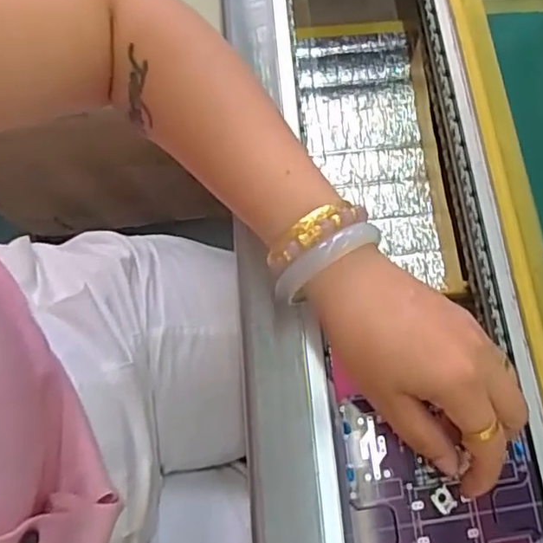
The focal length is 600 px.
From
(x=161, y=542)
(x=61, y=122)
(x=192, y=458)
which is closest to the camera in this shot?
(x=161, y=542)

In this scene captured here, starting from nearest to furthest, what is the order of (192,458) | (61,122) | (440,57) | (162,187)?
(440,57) → (192,458) → (61,122) → (162,187)

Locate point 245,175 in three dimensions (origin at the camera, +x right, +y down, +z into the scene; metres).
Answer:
(-0.013, -0.050, 0.304)

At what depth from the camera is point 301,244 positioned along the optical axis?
297 millimetres

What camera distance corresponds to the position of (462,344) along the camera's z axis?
0.293 metres

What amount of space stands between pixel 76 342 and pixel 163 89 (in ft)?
0.727

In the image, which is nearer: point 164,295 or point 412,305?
point 412,305

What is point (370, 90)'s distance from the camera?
1.681 ft

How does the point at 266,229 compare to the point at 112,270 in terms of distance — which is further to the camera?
the point at 112,270

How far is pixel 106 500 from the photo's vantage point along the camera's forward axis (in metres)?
0.381

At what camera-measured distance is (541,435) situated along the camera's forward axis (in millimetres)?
351

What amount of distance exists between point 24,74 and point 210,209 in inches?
27.71

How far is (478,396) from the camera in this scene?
0.934 feet

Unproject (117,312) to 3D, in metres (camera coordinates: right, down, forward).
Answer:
(-0.121, 0.028, 0.512)

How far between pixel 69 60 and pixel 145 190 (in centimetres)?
63.6

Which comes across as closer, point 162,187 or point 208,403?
point 208,403

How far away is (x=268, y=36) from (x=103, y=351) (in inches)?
10.19

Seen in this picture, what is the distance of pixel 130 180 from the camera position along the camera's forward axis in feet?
3.024

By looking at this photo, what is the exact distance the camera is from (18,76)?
1.005ft

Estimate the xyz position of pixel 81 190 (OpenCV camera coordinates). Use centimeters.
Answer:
(-28.3, -12.8, 93.4)

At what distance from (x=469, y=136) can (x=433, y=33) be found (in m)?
0.091

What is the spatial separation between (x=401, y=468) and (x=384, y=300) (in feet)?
0.382

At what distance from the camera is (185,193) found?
966 millimetres
